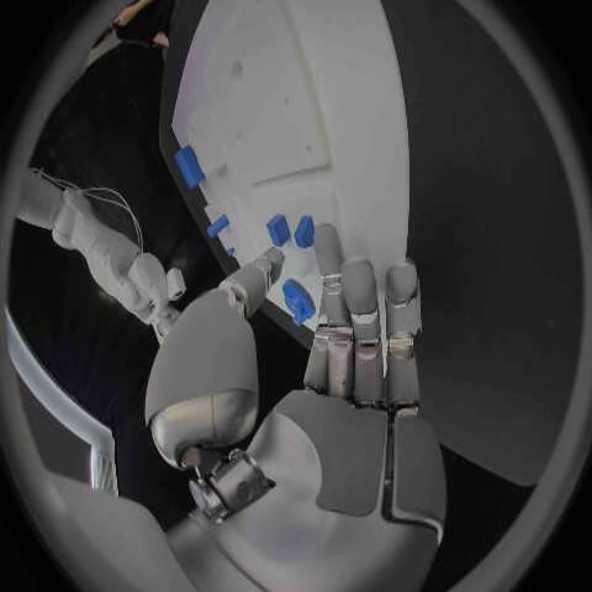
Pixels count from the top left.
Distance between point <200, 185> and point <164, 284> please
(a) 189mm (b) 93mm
a
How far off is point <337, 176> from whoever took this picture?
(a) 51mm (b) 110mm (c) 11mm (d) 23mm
b
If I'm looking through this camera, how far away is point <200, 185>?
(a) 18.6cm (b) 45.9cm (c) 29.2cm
c
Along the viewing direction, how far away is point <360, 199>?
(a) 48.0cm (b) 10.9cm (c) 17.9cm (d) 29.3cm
b
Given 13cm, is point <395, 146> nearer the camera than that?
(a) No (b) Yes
b
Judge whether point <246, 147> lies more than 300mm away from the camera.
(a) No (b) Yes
a
